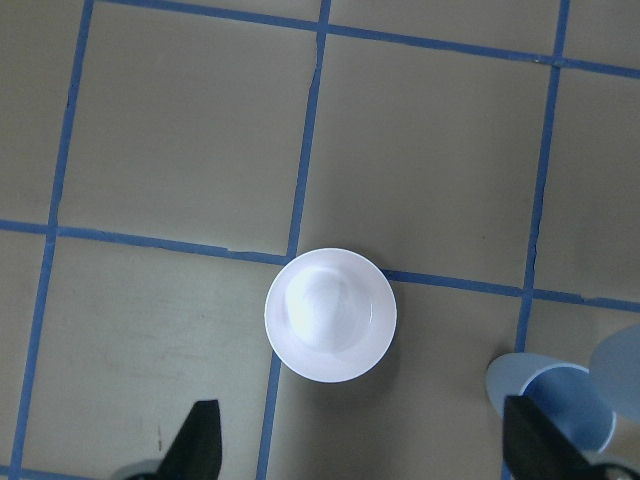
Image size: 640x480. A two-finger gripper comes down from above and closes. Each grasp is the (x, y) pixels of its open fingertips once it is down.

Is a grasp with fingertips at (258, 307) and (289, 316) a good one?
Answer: Yes

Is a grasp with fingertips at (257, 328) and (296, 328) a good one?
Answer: Yes

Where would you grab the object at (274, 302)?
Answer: [[336, 293], [359, 238]]

